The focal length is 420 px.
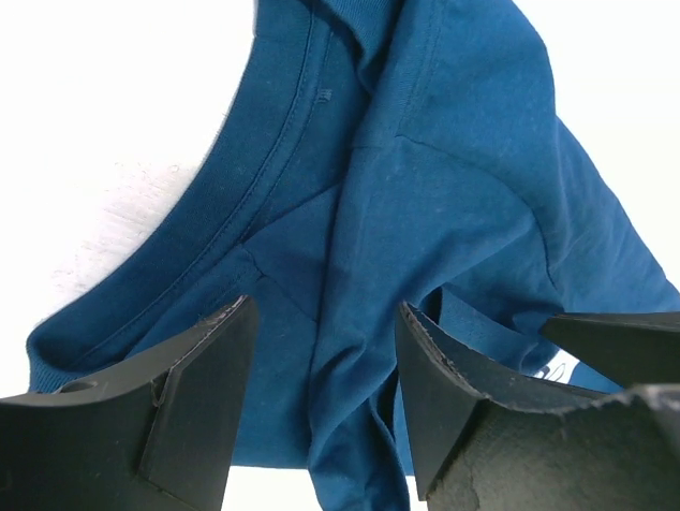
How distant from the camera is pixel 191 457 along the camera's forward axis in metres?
0.089

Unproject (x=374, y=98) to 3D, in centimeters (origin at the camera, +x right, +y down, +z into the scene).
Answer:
(1.2, -5.4, 14.6)

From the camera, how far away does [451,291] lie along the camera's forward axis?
213 millimetres

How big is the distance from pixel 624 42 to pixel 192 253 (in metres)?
0.243

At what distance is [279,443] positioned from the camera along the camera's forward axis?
0.660ft

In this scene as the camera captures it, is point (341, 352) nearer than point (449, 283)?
Yes

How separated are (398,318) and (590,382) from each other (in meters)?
0.322

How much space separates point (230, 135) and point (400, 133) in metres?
0.061

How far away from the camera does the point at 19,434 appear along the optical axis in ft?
0.149

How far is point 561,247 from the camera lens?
0.231m

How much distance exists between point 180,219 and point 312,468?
12.4 cm

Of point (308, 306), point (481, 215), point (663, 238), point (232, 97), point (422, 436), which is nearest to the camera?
point (422, 436)

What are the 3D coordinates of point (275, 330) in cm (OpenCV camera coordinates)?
(-2.7, 3.1, 17.3)

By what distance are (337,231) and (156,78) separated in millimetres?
78

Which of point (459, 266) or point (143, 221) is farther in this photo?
point (459, 266)

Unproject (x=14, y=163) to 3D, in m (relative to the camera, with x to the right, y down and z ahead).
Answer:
(-0.089, -0.025, 0.114)

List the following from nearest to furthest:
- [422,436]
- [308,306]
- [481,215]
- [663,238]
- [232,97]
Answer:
[422,436], [232,97], [308,306], [481,215], [663,238]

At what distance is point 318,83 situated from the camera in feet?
0.478

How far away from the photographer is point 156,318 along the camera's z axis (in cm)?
14.7

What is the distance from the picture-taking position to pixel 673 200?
0.326 m

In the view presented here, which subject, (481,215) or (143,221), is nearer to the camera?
(143,221)

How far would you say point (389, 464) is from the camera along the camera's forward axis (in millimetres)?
201
